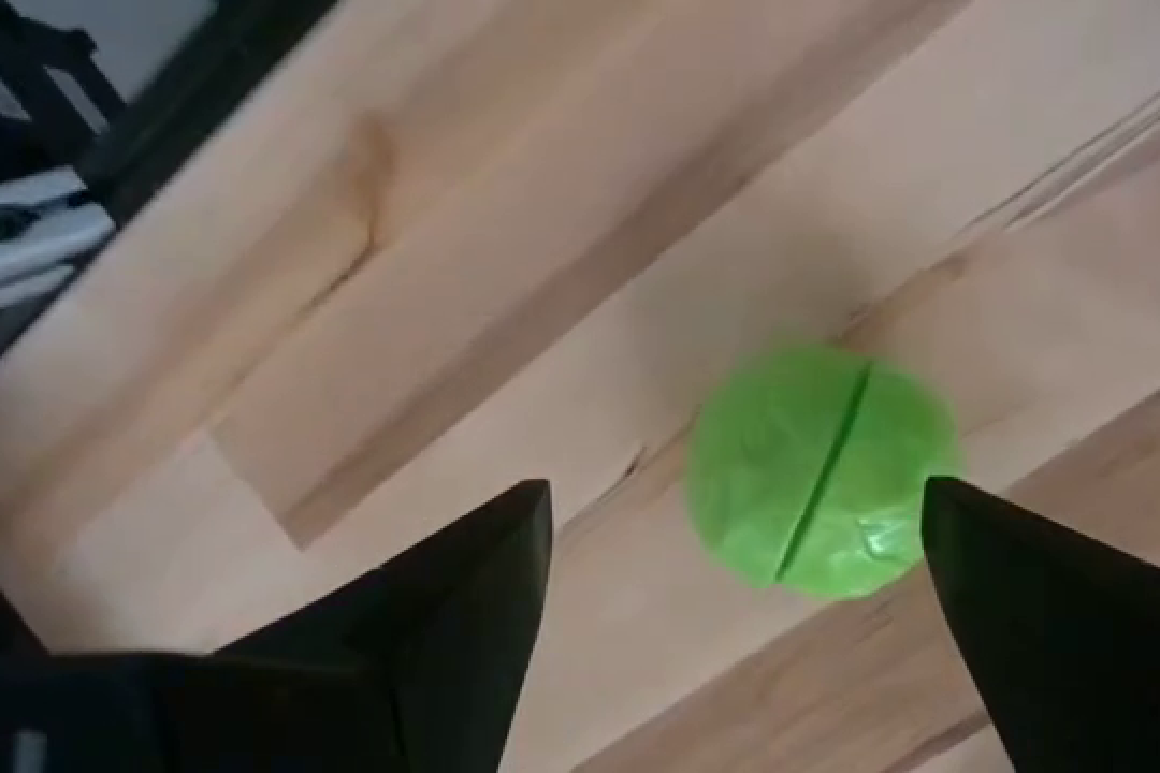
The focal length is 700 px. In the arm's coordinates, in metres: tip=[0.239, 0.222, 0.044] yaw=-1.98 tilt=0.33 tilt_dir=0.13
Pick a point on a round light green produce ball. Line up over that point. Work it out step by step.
Round light green produce ball: at (823, 473)
Where the gripper would land: (752, 487)
Offset right in the image ≈ 0.012 m
Offset up in the image ≈ 0.003 m
Image right, in the arm's axes = (cos(yaw), sin(yaw)) = (cos(-1.98), sin(-1.98)) = (-0.398, -0.917)
Image up, in the arm's axes = (-sin(yaw), cos(yaw)) = (0.917, -0.398)
Move = offset right * image right + offset up * image up = 0.012 * (-0.398, -0.917) + 0.003 * (0.917, -0.398) = (-0.002, -0.012) m
Target = tip + move = (0.239, 0.222) + (-0.002, -0.012) = (0.237, 0.210) m
Distance to move = sqrt((-0.002)^2 + (-0.012)^2) = 0.012 m
Lined up to begin with (within 0.02 m)? 0.012 < 0.02, so yes
